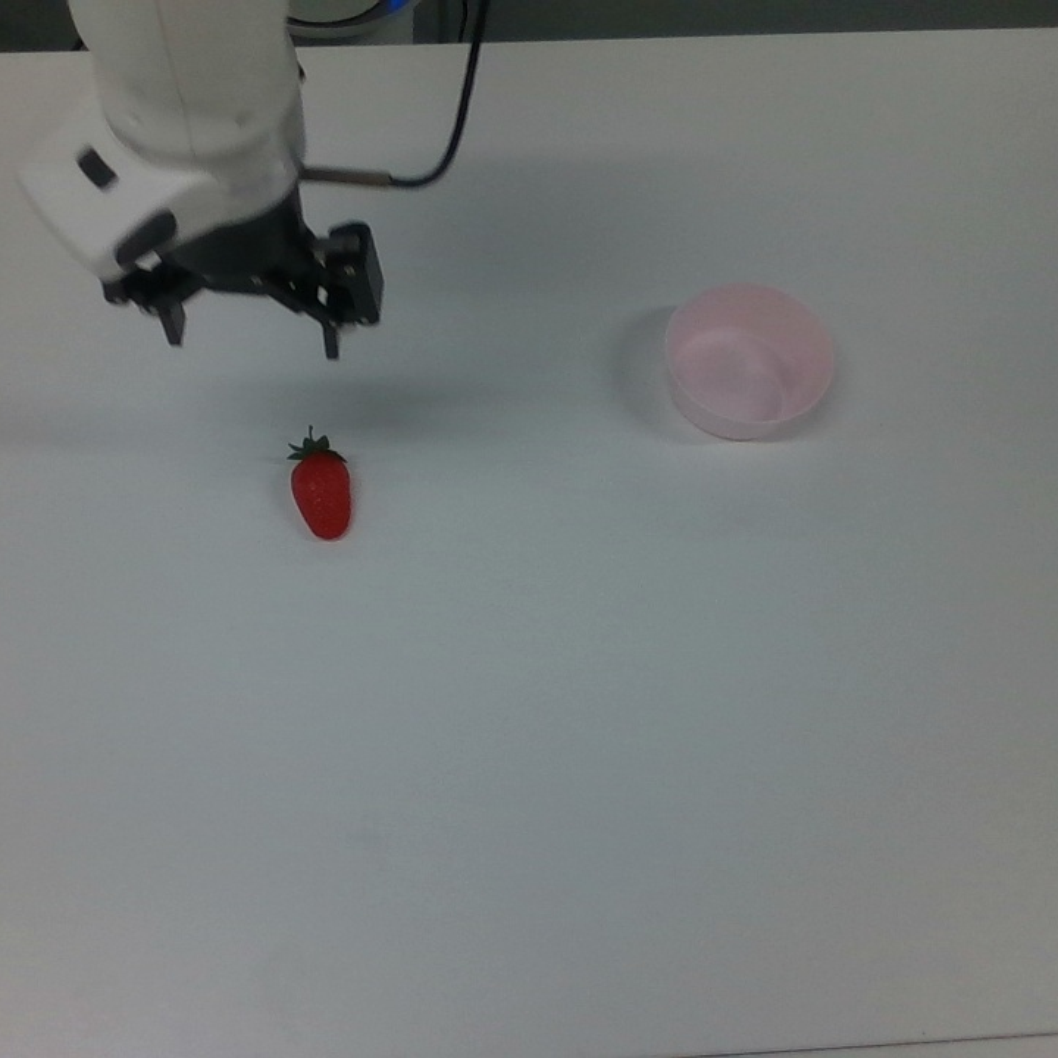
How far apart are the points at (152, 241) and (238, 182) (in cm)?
4.7
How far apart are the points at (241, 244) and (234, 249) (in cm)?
0.4
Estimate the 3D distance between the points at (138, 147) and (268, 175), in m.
0.058
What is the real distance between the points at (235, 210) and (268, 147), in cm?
3.6
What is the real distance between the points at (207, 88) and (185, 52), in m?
0.024
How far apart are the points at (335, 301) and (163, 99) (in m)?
0.209
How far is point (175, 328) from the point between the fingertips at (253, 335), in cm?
4.5
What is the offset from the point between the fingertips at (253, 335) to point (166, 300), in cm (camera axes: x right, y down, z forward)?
-4.1, -1.2, -5.0
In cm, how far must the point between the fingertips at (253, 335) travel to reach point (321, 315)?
6.7
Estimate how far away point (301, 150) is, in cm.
60.4
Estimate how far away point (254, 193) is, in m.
0.588
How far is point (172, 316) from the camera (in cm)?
74.7
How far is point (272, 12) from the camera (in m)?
0.511
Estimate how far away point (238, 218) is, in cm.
61.3
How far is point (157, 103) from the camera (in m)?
0.531
